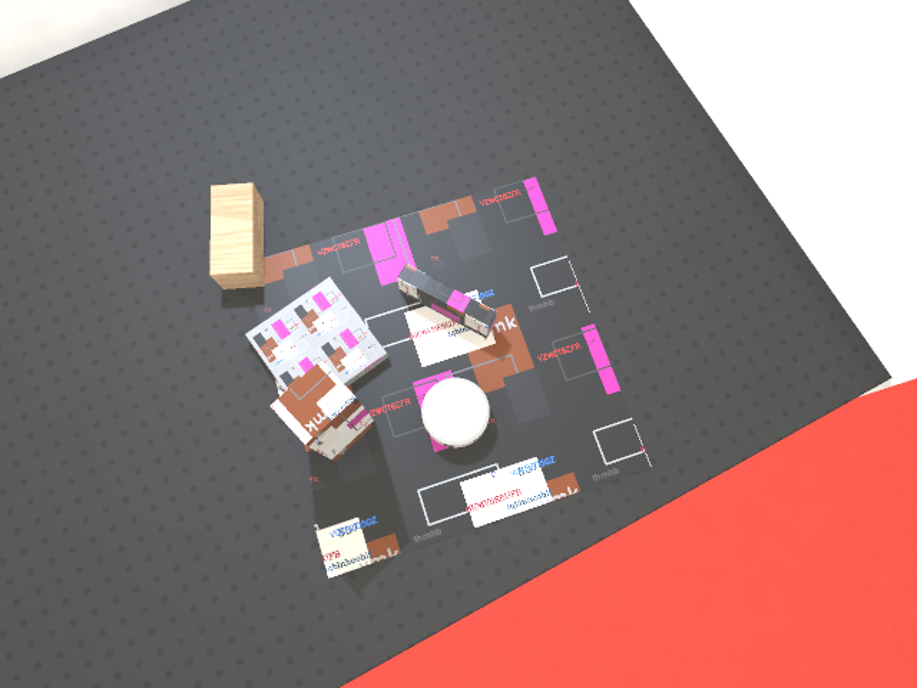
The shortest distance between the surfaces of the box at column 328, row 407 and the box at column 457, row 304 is 15.2 cm.
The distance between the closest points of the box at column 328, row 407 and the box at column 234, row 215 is 18.7 cm.
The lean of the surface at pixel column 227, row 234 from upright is 90 degrees.
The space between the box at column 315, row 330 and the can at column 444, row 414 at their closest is 7.4 cm.
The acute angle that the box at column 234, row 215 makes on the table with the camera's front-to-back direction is 6 degrees.
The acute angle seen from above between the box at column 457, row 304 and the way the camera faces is 62 degrees.
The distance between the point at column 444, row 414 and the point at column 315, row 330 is 20.3 cm.
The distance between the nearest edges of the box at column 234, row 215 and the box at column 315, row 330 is 5.0 cm.
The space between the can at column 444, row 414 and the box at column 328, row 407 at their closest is 6.0 cm.
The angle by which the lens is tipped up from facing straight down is 15 degrees.
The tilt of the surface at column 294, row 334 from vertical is 90 degrees.
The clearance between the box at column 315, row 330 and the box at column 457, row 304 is 6.5 cm.
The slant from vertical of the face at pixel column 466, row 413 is 90 degrees.
